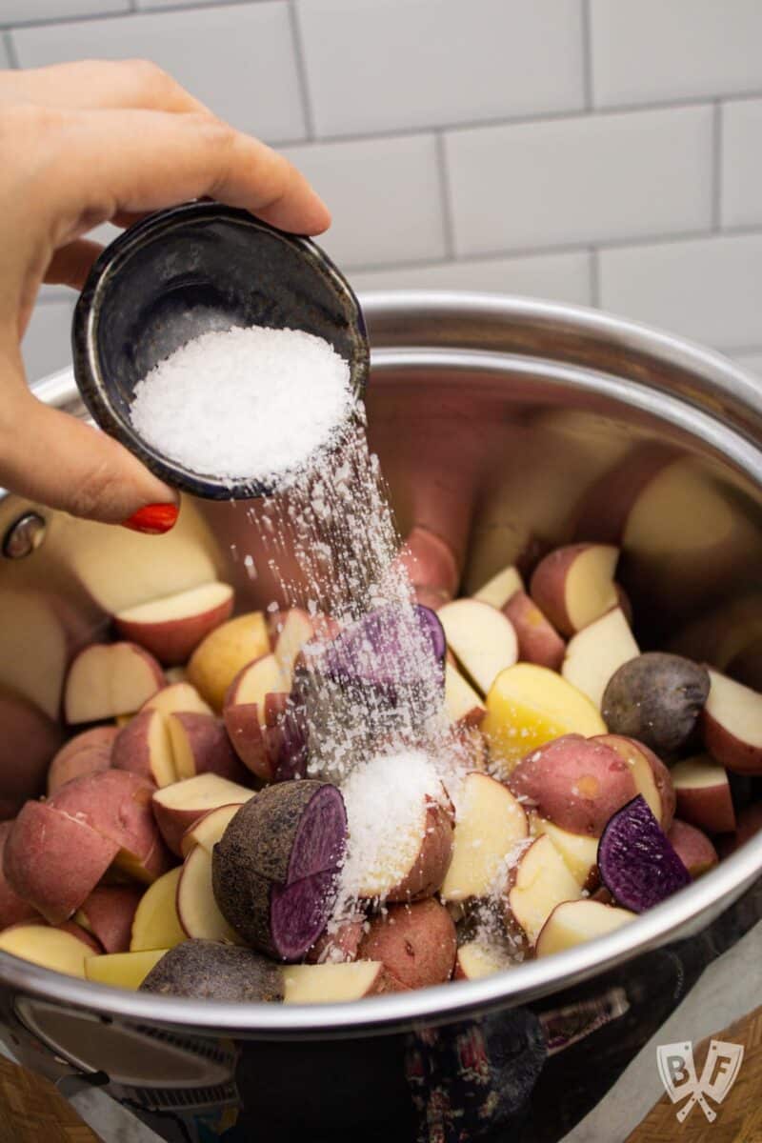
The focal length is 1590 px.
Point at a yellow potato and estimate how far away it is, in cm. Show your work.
Location: (533, 712)
Edge pixels: (480, 727), (589, 698)
Apparent span = √((589 − 480)² + (727 − 698)²) = 113 px
Real span ≈ 3.6 cm
Depth = focal length × real span / apparent span = 1590 × 3.6 / 113 = 50.7 cm
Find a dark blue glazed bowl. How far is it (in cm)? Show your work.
Location: (195, 301)
Edge pixels: (74, 370), (326, 255)
Apparent span = √((326 − 74)² + (370 − 255)²) = 277 px
Real span ≈ 8.0 cm
Depth = focal length × real span / apparent span = 1590 × 8.0 / 277 = 45.9 cm
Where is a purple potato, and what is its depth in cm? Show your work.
Location: (282, 865)
Edge pixels: (259, 950), (303, 778)
Apparent span = √((303 − 259)² + (950 − 778)²) = 178 px
Real span ≈ 4.8 cm
Depth = focal length × real span / apparent span = 1590 × 4.8 / 178 = 42.9 cm
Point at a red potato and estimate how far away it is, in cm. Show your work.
Location: (574, 783)
Edge pixels: (511, 772), (635, 793)
Apparent span = √((635 − 511)² + (793 − 772)²) = 126 px
Real span ≈ 3.7 cm
Depth = focal length × real span / apparent span = 1590 × 3.7 / 126 = 46.7 cm
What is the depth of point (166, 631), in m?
0.560
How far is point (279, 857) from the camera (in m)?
0.419
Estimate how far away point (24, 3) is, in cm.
62.0
